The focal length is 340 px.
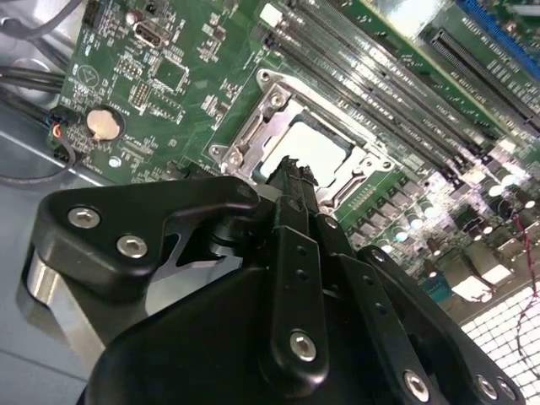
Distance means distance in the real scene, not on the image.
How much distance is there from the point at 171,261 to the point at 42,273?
0.101 feet

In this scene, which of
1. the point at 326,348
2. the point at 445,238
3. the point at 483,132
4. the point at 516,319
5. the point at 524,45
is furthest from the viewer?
the point at 445,238

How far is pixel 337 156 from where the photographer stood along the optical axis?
20.4 cm

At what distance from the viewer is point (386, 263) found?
114mm

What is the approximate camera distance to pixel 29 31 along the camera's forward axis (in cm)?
19.5

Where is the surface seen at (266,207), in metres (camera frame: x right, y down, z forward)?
(-0.001, 0.002, 0.121)

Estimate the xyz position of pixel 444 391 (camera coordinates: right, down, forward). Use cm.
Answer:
(4.3, 4.6, 8.0)

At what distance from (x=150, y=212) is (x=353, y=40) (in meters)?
0.14

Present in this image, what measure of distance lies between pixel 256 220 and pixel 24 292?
6.5 centimetres

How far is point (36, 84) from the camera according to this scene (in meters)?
0.20

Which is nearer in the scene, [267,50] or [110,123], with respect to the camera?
[267,50]

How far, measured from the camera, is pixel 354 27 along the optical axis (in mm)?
168

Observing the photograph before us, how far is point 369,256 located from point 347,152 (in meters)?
0.10

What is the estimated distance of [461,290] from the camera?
0.755ft

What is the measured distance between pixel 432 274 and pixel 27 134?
29.8 centimetres

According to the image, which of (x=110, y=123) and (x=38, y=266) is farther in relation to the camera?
(x=110, y=123)

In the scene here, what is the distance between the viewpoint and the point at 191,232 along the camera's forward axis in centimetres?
9.7

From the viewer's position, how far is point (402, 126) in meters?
0.20

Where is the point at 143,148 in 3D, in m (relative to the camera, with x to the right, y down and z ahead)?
(-0.081, -0.034, 0.216)

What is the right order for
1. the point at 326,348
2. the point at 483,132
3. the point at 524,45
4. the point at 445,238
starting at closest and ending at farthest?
the point at 326,348 < the point at 524,45 < the point at 483,132 < the point at 445,238

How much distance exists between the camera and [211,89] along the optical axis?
0.19 meters

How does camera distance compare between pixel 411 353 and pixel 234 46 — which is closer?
pixel 411 353
